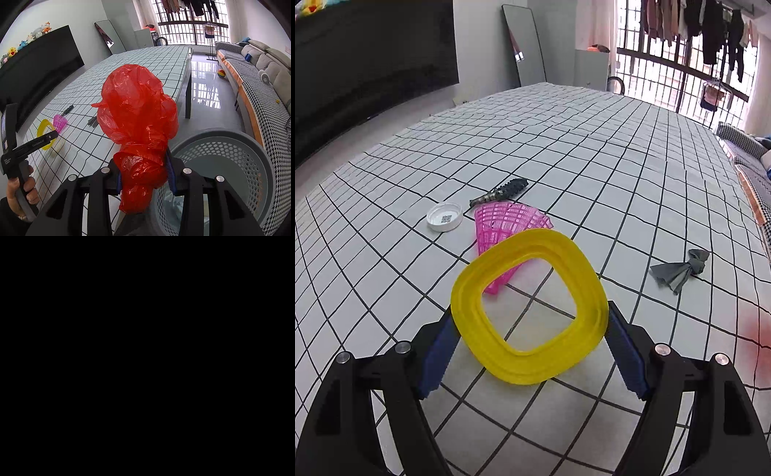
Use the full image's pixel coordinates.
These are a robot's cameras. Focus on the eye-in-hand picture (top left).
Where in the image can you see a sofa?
[256,93]

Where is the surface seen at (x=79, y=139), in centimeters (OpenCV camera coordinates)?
(-15.9, 3.8, 23.4)

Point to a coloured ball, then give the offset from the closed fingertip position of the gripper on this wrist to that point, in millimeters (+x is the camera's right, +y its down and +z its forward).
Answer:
(221, 73), offset (1370, -948, 1410)

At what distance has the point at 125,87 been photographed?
0.326 feet

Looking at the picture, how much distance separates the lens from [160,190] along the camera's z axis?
0.19 meters

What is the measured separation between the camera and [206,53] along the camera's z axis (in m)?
2.62

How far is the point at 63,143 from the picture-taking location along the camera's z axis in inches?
9.47

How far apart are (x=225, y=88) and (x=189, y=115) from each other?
0.97m

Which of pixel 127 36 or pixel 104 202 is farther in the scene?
pixel 127 36

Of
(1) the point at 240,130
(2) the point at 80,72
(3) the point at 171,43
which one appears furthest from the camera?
(3) the point at 171,43

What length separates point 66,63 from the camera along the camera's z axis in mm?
1118

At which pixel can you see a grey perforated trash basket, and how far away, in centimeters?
(236,154), 19.7 centimeters

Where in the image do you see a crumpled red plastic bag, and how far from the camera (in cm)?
[136,112], 9.7 cm

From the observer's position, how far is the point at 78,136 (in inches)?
9.59

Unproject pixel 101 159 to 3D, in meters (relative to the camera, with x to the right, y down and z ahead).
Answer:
(-0.081, 0.065, 0.185)

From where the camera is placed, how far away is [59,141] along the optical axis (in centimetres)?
25.0

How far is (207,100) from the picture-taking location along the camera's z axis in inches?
51.43

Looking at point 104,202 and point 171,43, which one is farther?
point 171,43

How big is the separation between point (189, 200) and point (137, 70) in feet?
0.40

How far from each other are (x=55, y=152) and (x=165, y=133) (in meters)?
0.30

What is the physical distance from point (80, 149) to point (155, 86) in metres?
0.21
